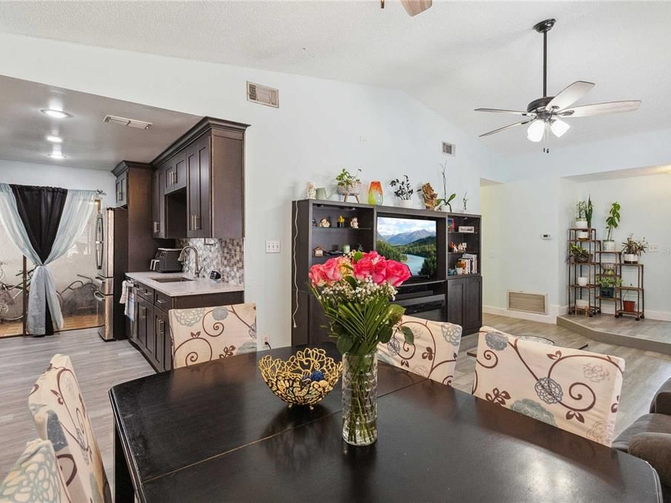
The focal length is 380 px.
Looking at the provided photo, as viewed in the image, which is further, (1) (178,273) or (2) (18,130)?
(1) (178,273)

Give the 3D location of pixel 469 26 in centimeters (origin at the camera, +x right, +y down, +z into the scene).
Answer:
(115, -193, 326)

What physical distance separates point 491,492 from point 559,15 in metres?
3.81

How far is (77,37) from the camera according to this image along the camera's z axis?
261 centimetres

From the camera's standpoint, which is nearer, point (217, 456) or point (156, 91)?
point (217, 456)

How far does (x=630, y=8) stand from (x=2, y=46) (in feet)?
15.7

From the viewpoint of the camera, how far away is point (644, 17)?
3295mm

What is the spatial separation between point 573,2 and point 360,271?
3.42m

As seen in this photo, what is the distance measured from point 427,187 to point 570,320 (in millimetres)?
3222

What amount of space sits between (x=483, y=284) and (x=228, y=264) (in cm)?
528

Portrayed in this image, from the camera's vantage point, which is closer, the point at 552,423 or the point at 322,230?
the point at 552,423

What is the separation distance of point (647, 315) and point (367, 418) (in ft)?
23.7

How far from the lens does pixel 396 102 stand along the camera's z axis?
189 inches

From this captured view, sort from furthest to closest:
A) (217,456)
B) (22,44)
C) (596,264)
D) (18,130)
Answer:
(596,264)
(18,130)
(22,44)
(217,456)

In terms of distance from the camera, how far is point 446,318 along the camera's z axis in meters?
5.08

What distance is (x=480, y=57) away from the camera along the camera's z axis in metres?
3.91

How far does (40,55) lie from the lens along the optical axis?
101 inches

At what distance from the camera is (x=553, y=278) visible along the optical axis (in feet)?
20.7

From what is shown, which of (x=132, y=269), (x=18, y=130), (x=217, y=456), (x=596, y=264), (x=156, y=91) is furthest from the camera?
(x=596, y=264)

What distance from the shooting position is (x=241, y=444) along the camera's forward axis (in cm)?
107

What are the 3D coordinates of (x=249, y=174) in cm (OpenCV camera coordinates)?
(-83, -74, 358)

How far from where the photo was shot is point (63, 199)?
537cm

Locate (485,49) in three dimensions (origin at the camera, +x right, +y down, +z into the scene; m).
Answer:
(1.47, -1.99, 3.74)
